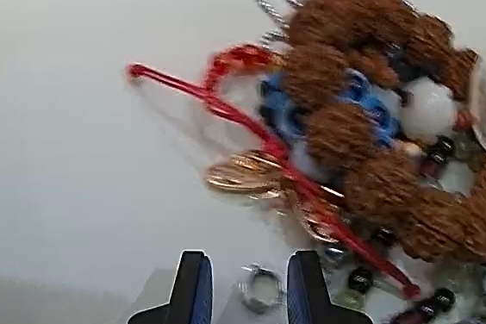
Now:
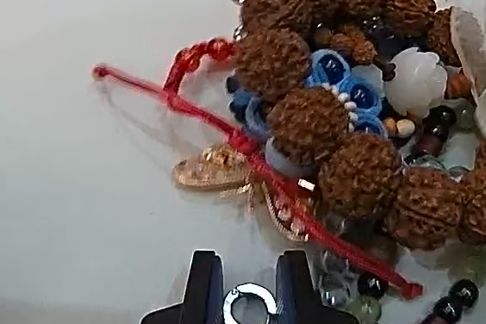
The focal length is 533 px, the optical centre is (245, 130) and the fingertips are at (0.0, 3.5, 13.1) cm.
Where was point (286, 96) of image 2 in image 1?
[325, 106]
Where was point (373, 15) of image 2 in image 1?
[396, 44]
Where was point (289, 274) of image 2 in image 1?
[302, 274]
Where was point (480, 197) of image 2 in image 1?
[479, 221]
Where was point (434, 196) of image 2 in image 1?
[444, 215]
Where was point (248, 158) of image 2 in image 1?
[281, 164]
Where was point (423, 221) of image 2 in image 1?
[432, 234]
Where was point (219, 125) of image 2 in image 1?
[254, 128]
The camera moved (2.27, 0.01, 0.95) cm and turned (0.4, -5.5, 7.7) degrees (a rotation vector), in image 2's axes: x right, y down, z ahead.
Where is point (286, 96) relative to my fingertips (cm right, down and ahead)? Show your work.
In image 1: (325, 106)
Lens distortion: small
With the camera's turn undone = (325, 106) rotated by (-0.4, 5.5, -7.7) degrees = (374, 95)
Shift in x = 374 - 286 = 88 px
Pixels from centre = 374 - 245 = 129 px
Depth = (focal length * move right - pixels from centre * move ahead) / shift = (533 * 2.27 - 129 * 0.95) / 88 = (1209.91 - 122.55) / 88 = 1087.36 / 88 = 12.4 cm
Right of the camera = (x - centre x) * depth / focal length = (286 - 245) * 12.4 / 533 = 1.0 cm
Down from the camera = (y - centre y) * depth / focal length = (96 - 130) * 12.4 / 533 = -0.8 cm
From the fingertips = (right, down, depth) - fingertips = (1.0, -0.8, 12.4) - (0.0, 3.5, 13.1) = (1.0, -4.3, -0.7) cm
Between the fingers? no
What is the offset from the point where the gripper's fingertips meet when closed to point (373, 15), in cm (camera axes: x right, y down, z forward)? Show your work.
In image 1: (396, 44)
Lens distortion: small
With the camera's turn undone = (396, 44) rotated by (-0.4, 5.5, -7.7) degrees = (439, 22)
Shift in x = 439 - 373 = 66 px
Pixels from centre = 439 - 245 = 194 px
Depth = (focal length * move right - pixels from centre * move ahead) / shift = (533 * 2.27 - 194 * 0.95) / 66 = (1209.91 - 184.3) / 66 = 1025.61 / 66 = 15.5 cm
Right of the camera ~ 3.9 cm
Down from the camera ~ -3.5 cm
From the fingertips = (right, down, depth) - fingertips = (3.9, -3.5, 15.5) - (0.0, 3.5, 13.1) = (3.9, -7.0, 2.4) cm
Between the fingers? no
